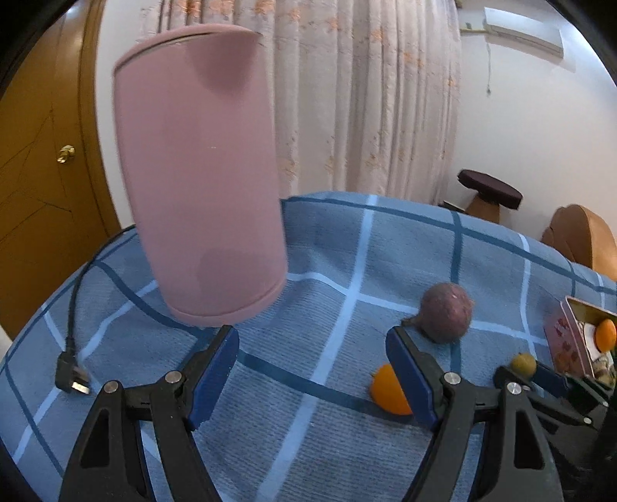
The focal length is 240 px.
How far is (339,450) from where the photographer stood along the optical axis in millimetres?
112

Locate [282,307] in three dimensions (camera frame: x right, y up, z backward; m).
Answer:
(-0.025, -0.037, -0.208)

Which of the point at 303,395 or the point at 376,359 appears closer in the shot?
the point at 303,395

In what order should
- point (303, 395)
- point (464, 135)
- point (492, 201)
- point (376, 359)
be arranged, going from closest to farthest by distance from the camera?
point (303, 395) < point (376, 359) < point (492, 201) < point (464, 135)

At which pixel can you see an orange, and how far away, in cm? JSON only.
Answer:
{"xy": [388, 390], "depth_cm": 12.3}

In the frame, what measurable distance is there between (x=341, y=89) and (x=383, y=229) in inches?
39.46

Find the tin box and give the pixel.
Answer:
[567,340]

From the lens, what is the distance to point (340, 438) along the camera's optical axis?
0.390 ft

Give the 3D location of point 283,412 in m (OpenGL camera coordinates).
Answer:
(-0.018, -0.096, -0.134)

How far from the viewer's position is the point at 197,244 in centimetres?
14.8

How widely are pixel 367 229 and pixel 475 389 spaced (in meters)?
0.20

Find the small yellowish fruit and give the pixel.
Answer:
[523,364]

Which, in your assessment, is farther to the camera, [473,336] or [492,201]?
[492,201]

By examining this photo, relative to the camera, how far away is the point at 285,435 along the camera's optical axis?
121 millimetres

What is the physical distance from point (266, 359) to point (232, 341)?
2.67 inches

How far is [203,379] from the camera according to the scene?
0.07m

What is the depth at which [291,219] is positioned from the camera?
27.4 centimetres

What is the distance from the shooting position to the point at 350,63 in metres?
0.80

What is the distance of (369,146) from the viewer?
1.10 m

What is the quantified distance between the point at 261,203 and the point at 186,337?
0.419ft
